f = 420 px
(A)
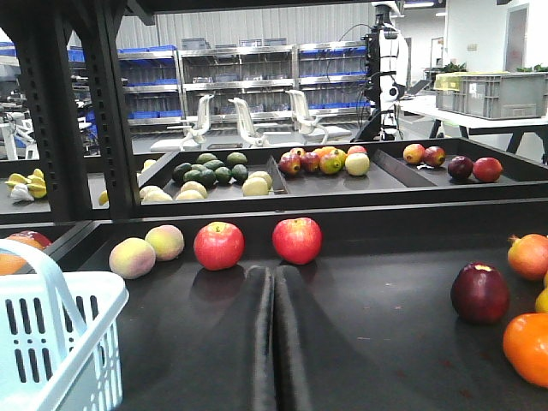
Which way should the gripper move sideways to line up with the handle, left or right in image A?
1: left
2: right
1
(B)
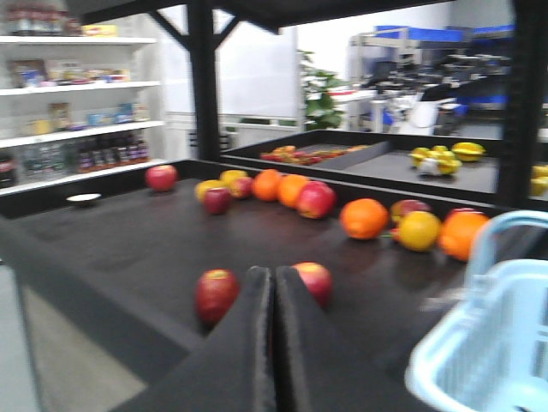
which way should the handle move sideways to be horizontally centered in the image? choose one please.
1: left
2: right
1
